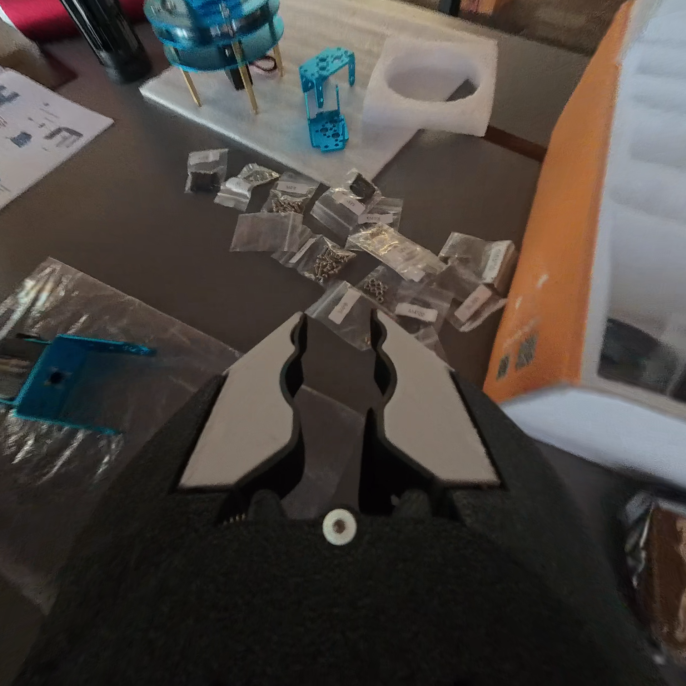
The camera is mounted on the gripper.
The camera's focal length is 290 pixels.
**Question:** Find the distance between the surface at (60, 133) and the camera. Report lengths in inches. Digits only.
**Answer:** 13

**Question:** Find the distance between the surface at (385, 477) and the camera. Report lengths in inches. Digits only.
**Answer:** 3

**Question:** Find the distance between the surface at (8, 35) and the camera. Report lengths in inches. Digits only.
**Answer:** 16

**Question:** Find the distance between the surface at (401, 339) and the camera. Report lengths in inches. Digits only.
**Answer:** 4

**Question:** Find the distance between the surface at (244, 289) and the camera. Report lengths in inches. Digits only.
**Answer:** 9

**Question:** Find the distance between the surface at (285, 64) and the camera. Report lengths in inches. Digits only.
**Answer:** 13

